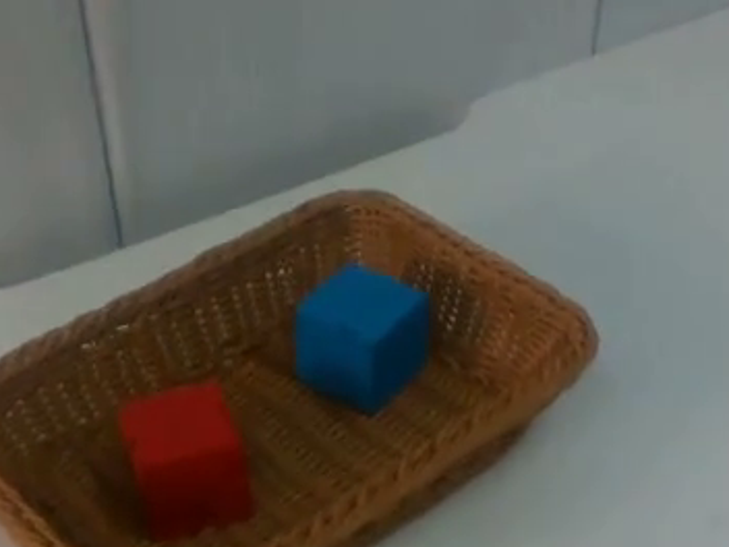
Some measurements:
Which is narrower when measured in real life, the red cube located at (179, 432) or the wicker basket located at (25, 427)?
the red cube
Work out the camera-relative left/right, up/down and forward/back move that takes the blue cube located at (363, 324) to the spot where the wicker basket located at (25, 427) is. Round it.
left: 0.17 meters, then down: 0.05 meters, then back: 0.00 meters
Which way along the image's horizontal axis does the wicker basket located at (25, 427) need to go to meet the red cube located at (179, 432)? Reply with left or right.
right
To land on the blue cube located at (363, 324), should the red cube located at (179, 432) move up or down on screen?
up
